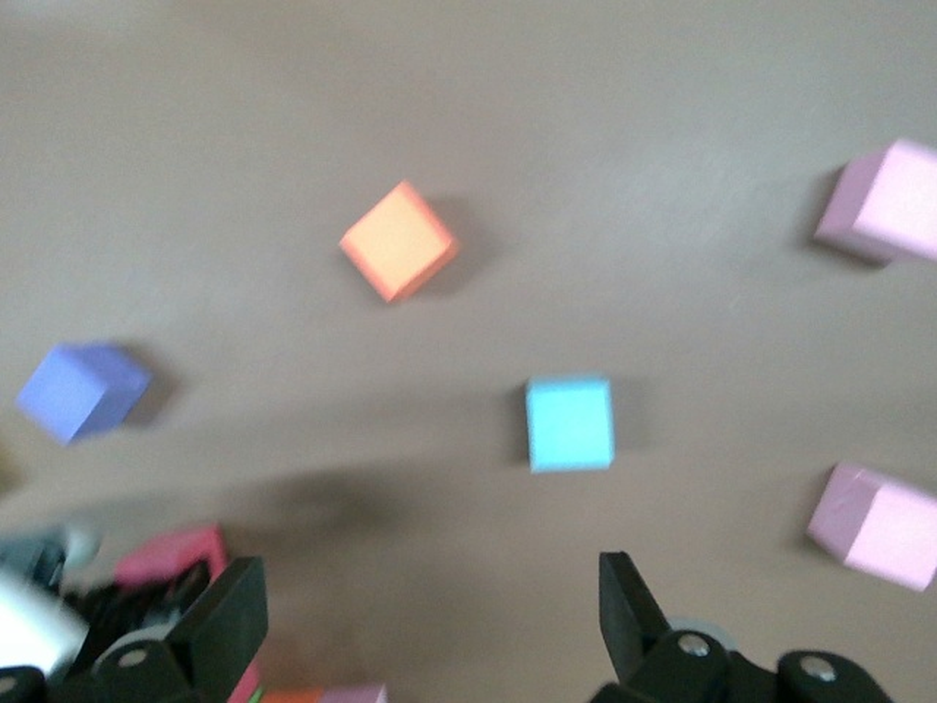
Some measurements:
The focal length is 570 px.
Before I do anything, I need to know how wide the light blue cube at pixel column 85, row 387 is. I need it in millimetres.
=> 81mm.
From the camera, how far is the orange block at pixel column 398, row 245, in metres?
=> 0.425m.
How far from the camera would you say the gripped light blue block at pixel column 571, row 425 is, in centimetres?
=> 42.4cm.
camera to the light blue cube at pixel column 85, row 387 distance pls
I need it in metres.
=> 0.455m.
